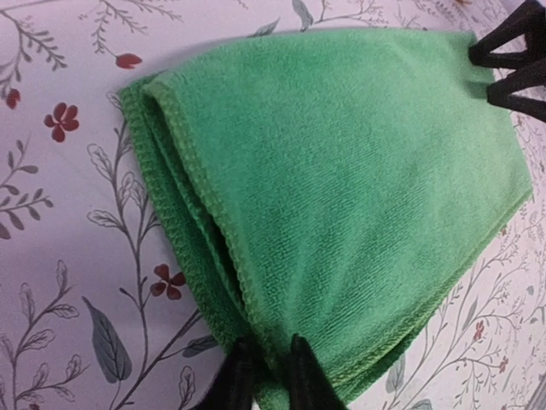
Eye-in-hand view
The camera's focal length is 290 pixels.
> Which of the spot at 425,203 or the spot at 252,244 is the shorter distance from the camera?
The spot at 252,244.
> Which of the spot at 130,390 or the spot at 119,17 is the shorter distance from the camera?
The spot at 130,390.
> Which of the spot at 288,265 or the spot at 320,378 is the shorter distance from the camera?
The spot at 320,378.
